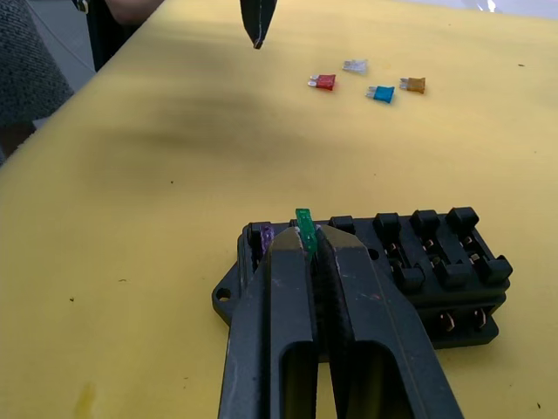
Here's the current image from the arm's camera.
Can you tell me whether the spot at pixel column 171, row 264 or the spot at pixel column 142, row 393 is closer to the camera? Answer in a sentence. That's the spot at pixel column 142, row 393.
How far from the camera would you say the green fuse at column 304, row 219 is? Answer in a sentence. I'd say 11.2 centimetres.
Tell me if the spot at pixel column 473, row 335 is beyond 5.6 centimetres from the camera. Yes.
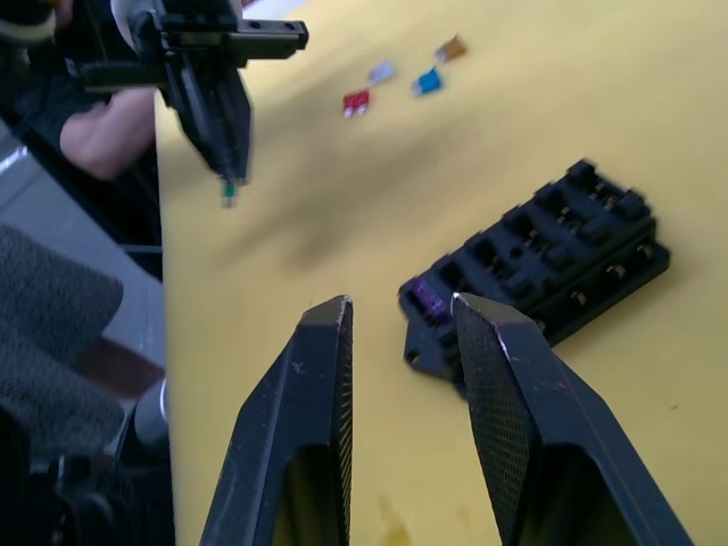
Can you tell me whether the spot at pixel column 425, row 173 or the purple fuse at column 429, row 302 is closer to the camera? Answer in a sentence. That's the purple fuse at column 429, row 302.
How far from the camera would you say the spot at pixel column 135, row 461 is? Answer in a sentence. I'd say 34.9 centimetres.
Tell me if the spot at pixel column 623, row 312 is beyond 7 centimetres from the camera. Yes.
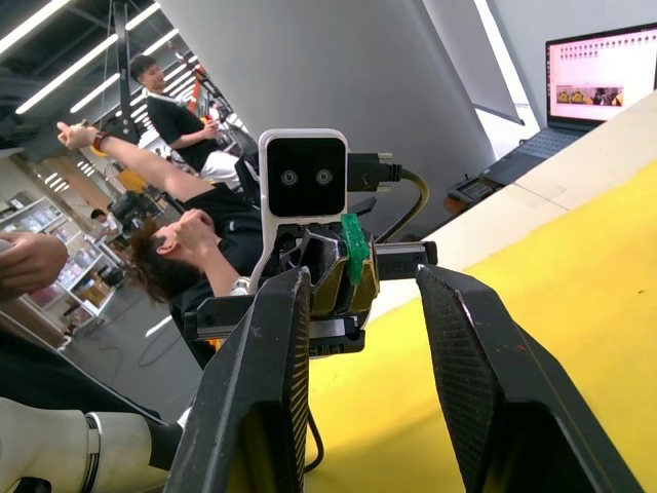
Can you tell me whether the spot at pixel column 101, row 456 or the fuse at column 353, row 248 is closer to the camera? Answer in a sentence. That's the fuse at column 353, row 248.
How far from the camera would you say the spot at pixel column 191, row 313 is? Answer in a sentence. I'd say 18.0 centimetres.
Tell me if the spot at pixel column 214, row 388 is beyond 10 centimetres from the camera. No.
